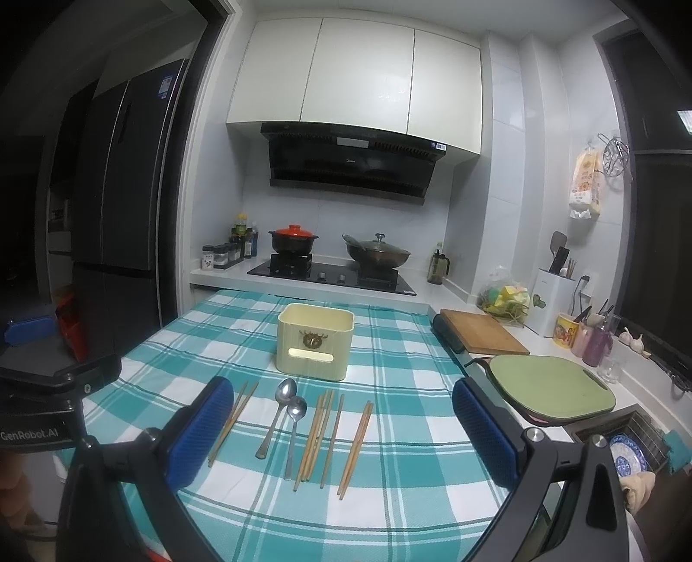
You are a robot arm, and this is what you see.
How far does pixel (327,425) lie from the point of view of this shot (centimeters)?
43.1 centimeters

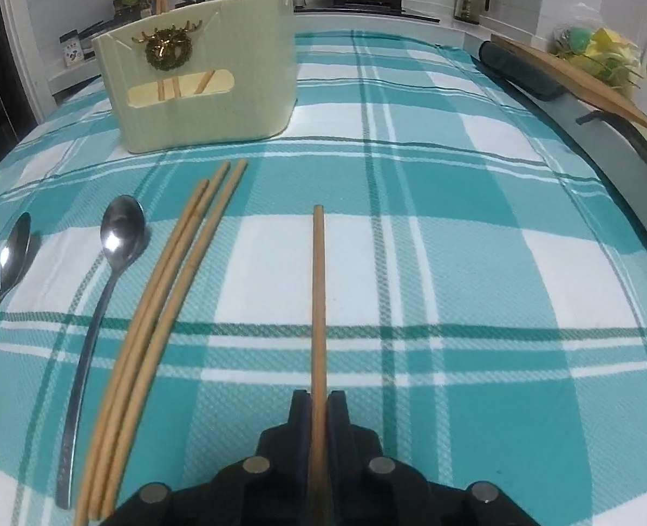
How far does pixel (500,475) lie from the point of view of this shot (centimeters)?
9.7 centimeters

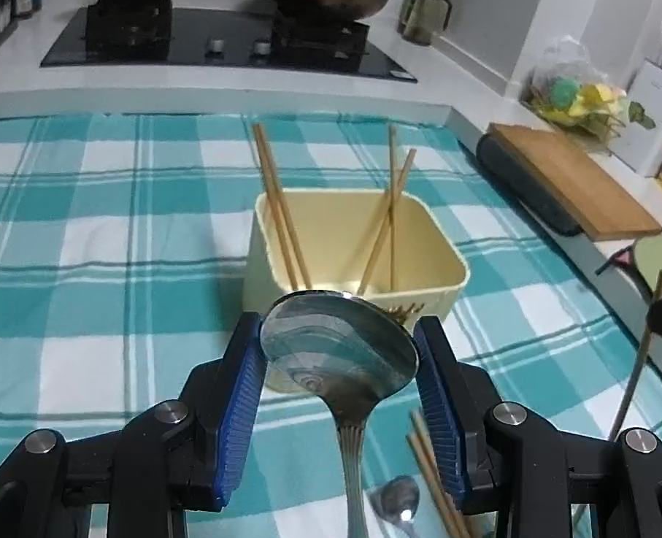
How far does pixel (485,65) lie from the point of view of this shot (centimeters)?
100.5 centimeters

